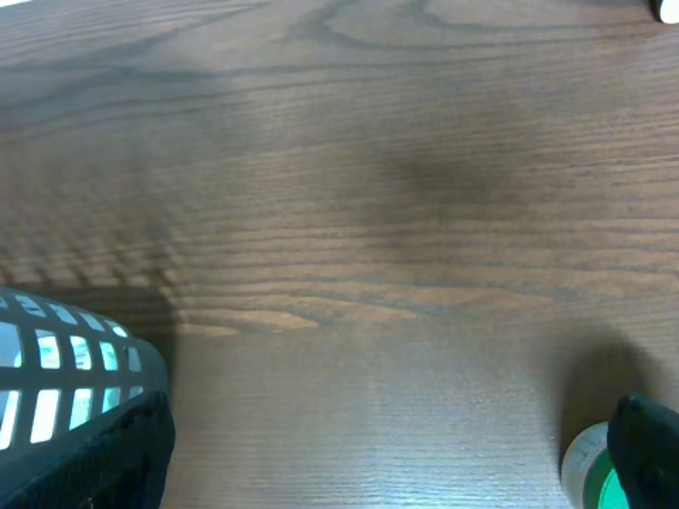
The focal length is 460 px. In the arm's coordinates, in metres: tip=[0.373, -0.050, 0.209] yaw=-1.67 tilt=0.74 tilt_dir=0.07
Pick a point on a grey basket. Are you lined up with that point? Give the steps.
Grey basket: at (41, 368)
Where the gripper would land if lowered straight down: (434, 394)
Offset right in the picture: about -0.177 m
Offset up in the picture: about 0.012 m
Picture right, in the arm's axes = (cos(yaw), sin(yaw)) = (cos(-1.67), sin(-1.67)) = (-0.099, -0.995)
Picture up, in the arm's axes = (-sin(yaw), cos(yaw)) = (0.995, -0.099)
Move = offset right * picture right + offset up * picture up = -0.177 * (-0.099, -0.995) + 0.012 * (0.995, -0.099) = (0.029, 0.175) m
New position = tip + move = (0.373, -0.050) + (0.029, 0.175) = (0.402, 0.125) m
Length of the move = sqrt(0.029^2 + 0.175^2) = 0.177 m
Lined up (within 0.02 m)? 0.177 >= 0.02, so no
